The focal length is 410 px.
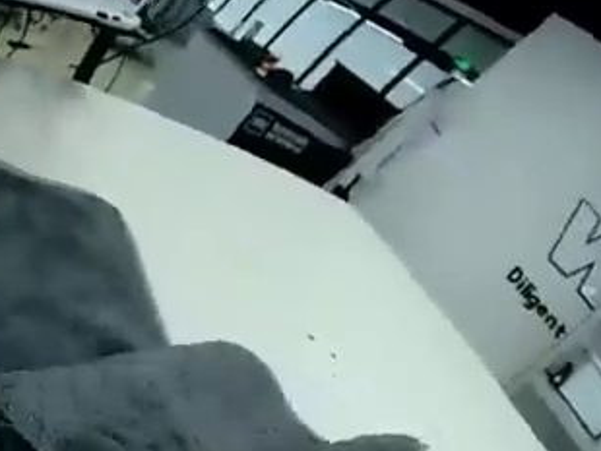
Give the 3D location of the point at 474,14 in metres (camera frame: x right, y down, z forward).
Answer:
(1.522, -2.146, 3.348)

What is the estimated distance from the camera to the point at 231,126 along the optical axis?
2226 mm

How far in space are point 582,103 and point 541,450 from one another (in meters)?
2.45

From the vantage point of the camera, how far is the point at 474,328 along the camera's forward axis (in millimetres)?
2376

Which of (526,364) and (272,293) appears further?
(526,364)

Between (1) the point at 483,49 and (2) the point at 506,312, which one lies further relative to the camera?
(1) the point at 483,49

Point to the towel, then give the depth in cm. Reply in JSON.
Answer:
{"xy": [45, 322], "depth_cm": 21.8}

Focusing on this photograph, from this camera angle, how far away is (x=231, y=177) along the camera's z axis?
0.66 meters

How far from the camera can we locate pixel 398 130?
2.50 meters

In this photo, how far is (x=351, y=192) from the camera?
2.94 meters

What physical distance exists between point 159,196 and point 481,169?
2.48 metres

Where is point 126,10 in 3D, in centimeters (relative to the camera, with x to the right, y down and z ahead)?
(-22.3, -28.0, 43.2)

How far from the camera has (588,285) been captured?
2015mm

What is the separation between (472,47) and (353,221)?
327.7cm

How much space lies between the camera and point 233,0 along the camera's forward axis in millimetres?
5729

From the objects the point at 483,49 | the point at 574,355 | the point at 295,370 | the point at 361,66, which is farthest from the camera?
the point at 361,66

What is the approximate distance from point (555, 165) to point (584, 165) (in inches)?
7.85

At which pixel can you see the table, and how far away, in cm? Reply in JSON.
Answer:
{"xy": [307, 300], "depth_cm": 49.6}

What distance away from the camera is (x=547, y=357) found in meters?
1.61
